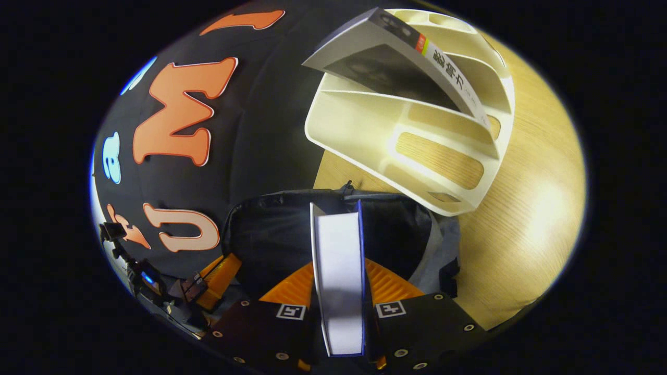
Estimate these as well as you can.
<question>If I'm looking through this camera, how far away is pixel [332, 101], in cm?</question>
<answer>around 22.1 centimetres</answer>
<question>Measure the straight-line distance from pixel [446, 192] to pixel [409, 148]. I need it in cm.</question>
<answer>around 12.2 centimetres</answer>
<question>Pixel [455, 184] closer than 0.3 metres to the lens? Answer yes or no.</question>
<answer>yes</answer>
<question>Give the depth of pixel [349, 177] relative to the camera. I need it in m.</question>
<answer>around 0.449 metres</answer>
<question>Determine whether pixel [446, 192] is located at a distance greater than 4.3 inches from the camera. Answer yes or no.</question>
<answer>yes</answer>
